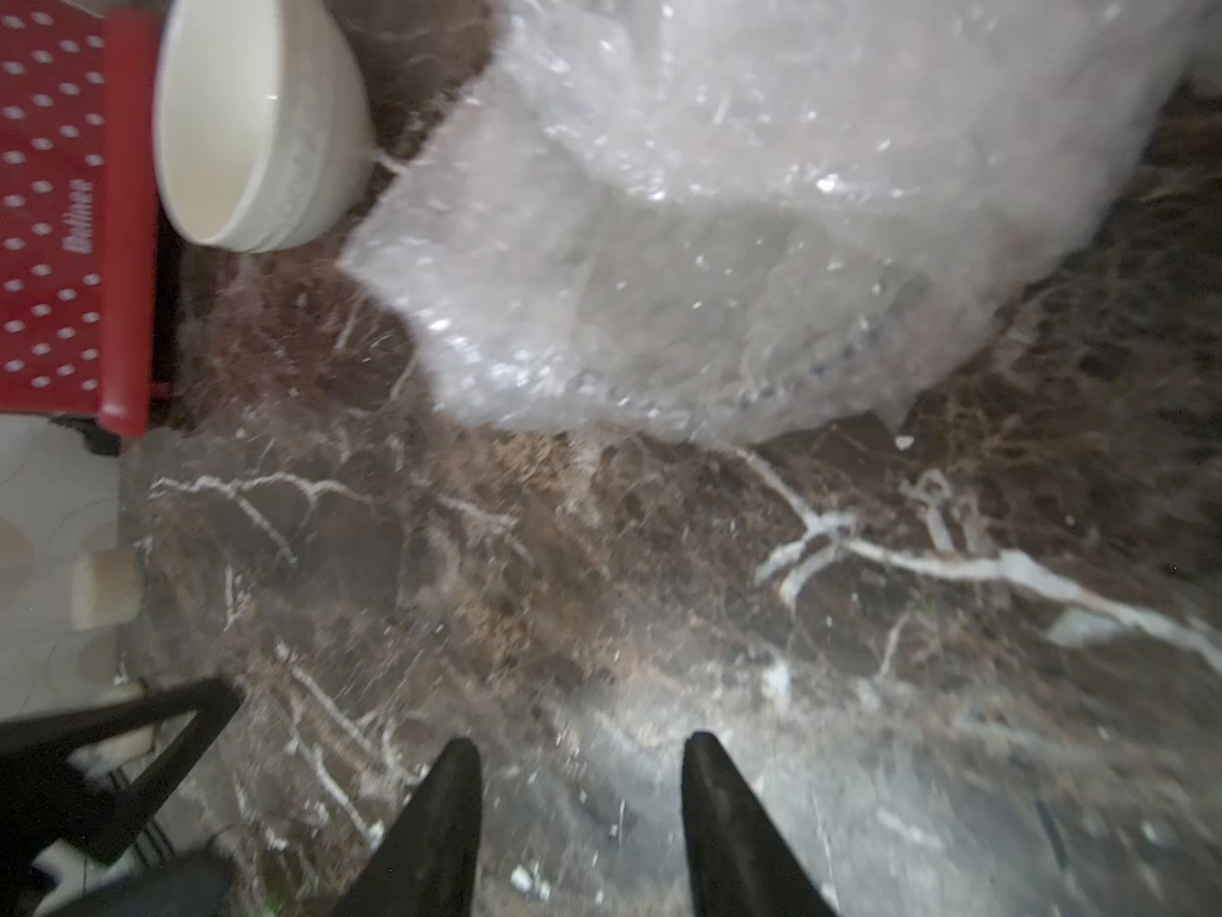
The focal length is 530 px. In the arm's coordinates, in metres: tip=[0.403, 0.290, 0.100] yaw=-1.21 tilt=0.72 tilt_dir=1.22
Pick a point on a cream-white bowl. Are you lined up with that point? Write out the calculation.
Cream-white bowl: at (263, 203)
Where the gripper would land if lowered vertically: (738, 629)
Gap right in the image: about -0.177 m
Gap up in the image: about 0.148 m
Image right, in the arm's axes = (cos(yaw), sin(yaw)) = (cos(-1.21), sin(-1.21)) = (0.353, -0.936)
Image up, in the arm's axes = (-sin(yaw), cos(yaw)) = (0.936, 0.353)
Move = gap right * image right + gap up * image up = -0.177 * (0.353, -0.936) + 0.148 * (0.936, 0.353) = (0.076, 0.218) m
Goal = tip + move = (0.403, 0.290) + (0.076, 0.218) = (0.479, 0.508) m
Distance to move = sqrt(0.076^2 + 0.218^2) = 0.231 m
Lined up (within 0.02 m)? 0.231 >= 0.02, so no
